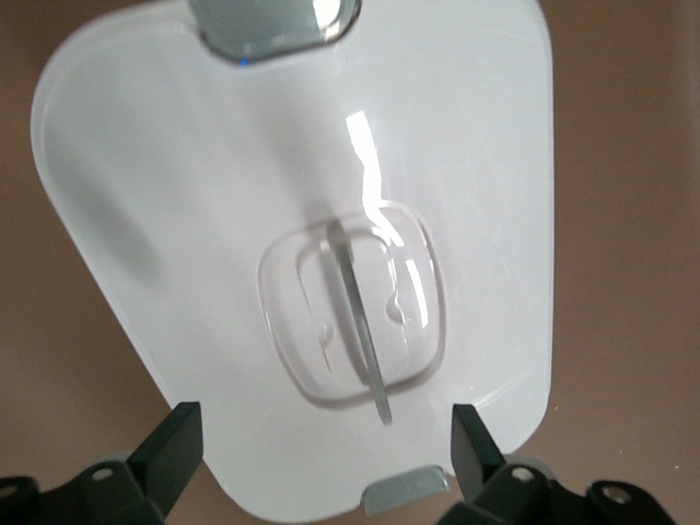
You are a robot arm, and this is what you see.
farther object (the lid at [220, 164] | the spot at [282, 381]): the spot at [282, 381]
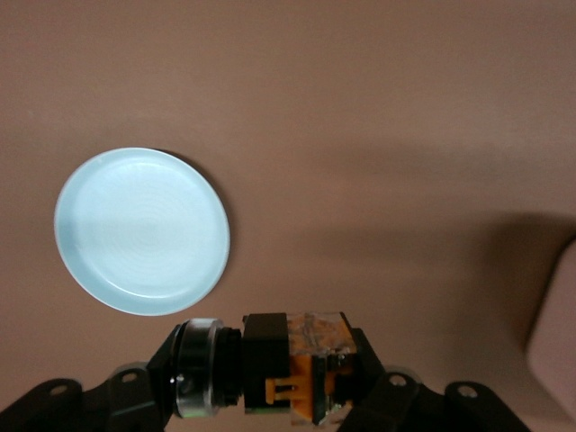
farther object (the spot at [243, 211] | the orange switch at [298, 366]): the spot at [243, 211]
